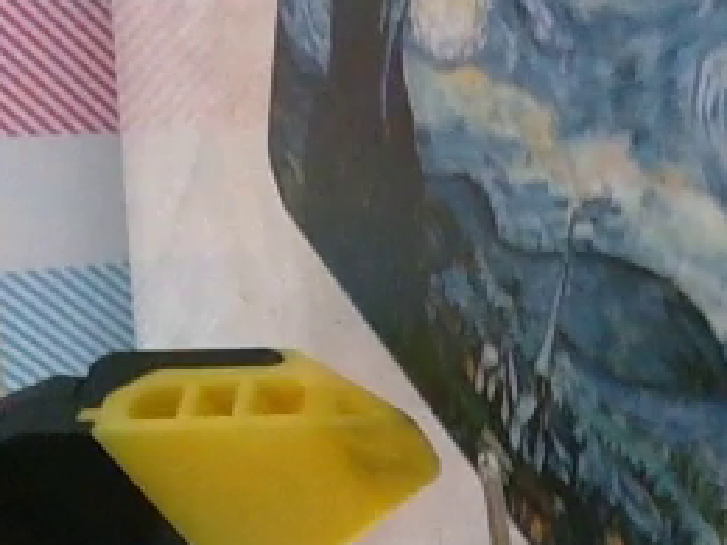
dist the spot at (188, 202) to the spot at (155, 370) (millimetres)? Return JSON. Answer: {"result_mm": 346}
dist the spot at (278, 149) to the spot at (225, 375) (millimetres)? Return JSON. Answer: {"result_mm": 46}
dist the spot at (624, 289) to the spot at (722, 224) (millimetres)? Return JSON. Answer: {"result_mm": 17}
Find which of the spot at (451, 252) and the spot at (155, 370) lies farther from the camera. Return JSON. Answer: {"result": "spot at (155, 370)"}
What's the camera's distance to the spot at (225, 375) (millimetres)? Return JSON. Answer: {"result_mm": 221}
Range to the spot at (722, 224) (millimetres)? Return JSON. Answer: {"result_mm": 99}
